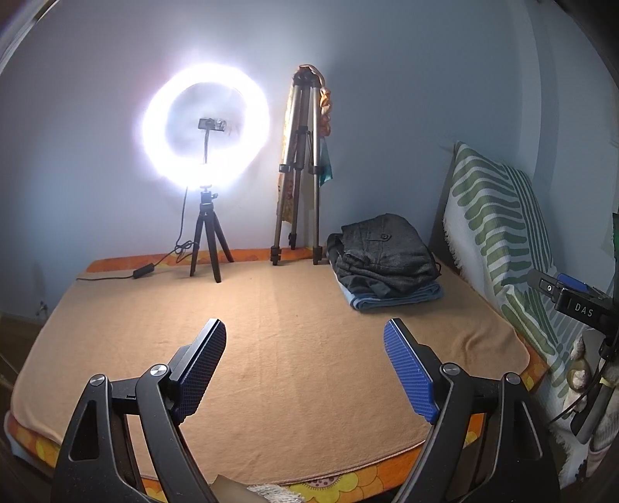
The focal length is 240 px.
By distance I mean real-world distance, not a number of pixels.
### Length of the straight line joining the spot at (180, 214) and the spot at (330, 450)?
623 mm

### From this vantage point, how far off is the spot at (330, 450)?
221 mm

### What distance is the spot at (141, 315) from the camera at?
389 mm

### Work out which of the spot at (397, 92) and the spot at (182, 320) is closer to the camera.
The spot at (182, 320)

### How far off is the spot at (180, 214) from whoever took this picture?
574 mm

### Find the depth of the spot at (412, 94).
531 mm

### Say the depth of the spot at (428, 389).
63 mm

